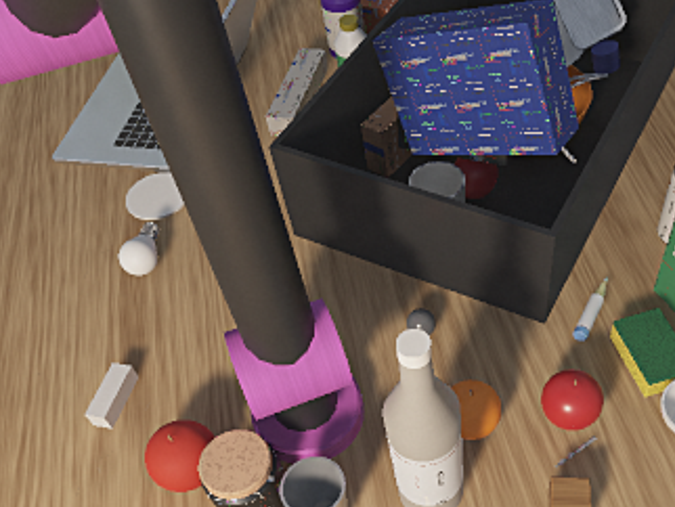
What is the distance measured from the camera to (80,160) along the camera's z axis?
1.337 m

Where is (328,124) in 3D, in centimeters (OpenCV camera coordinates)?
(-1.0, -18.3, 114.4)

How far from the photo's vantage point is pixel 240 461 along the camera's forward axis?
824 mm

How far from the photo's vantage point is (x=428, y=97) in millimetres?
995

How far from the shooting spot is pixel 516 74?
2.926ft

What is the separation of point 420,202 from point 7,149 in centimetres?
80.0

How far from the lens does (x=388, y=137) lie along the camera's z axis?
117.4cm

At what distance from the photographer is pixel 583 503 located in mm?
782

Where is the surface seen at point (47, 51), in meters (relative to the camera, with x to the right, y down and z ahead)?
(-0.244, -0.169, 0.709)

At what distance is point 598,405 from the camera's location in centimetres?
85.0

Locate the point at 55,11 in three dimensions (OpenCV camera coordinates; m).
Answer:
(-0.217, -0.186, 0.652)

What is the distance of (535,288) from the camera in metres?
0.955

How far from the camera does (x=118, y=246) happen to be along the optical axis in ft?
3.965
